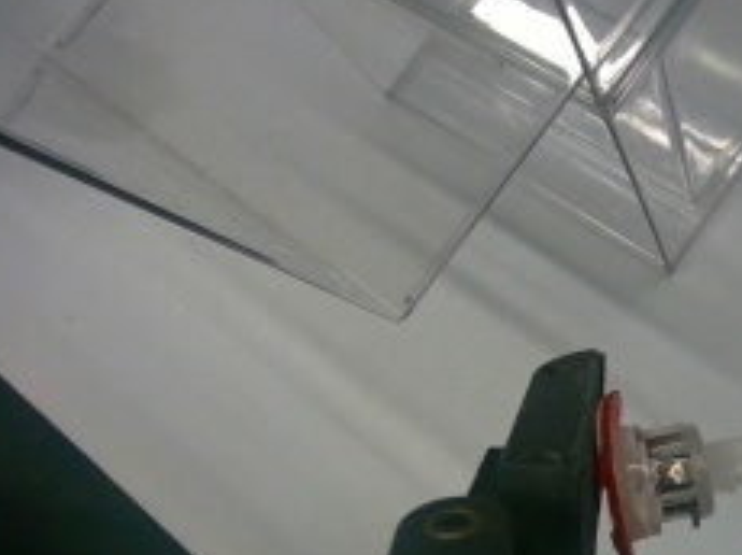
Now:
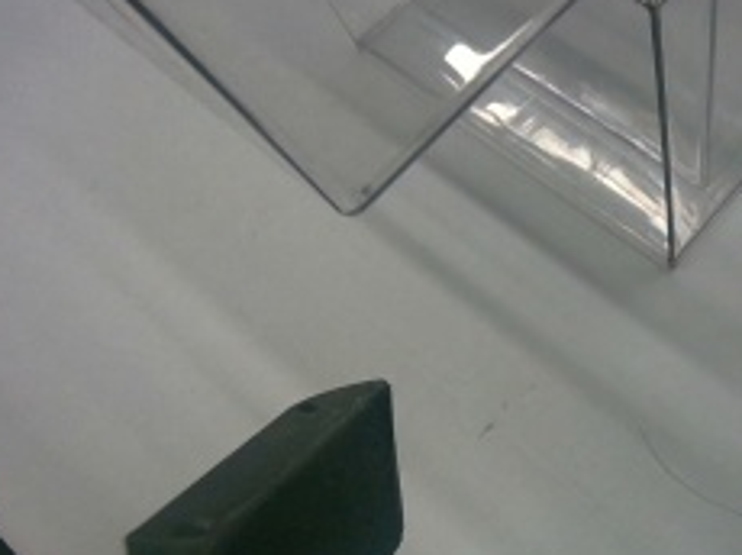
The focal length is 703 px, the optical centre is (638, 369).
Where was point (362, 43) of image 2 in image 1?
[391, 95]
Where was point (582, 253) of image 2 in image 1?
[595, 267]
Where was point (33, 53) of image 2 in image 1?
[130, 135]
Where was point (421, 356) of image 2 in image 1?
[471, 368]
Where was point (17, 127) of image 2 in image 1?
[129, 202]
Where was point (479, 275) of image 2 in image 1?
[511, 295]
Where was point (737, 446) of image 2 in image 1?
[735, 424]
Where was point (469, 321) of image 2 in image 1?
[507, 335]
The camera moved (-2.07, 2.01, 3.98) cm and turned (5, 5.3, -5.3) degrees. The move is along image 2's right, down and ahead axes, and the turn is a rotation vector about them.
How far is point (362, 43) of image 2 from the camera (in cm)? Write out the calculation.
In image 1: (391, 95)
Lens distortion: small
With the camera's turn undone = (391, 95) rotated by (-5, -5.3, 5.3) degrees = (349, 131)
Parallax in y = 131 - 43 = 88 px
Pixels from centre = 131 - 369 = -238 px
Depth = (focal length · move down - pixels from centre · move ahead) / parallax = (703 · 2.01 - (-238) · 3.98) / 88 = (1413.03 - (-947.24)) / 88 = 2360.27 / 88 = 26.8 cm
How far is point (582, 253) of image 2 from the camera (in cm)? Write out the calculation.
In image 1: (595, 267)
Lens distortion: small
With the camera's turn undone = (595, 267) rotated by (-5, -5.3, 5.3) degrees = (537, 322)
Parallax in y = 322 - 253 = 69 px
Pixels from centre = 322 - 369 = -47 px
Depth = (focal length · move down - pixels from centre · move ahead) / parallax = (703 · 2.01 - (-47) · 3.98) / 69 = (1413.03 - (-187.06)) / 69 = 1600.09 / 69 = 23.2 cm
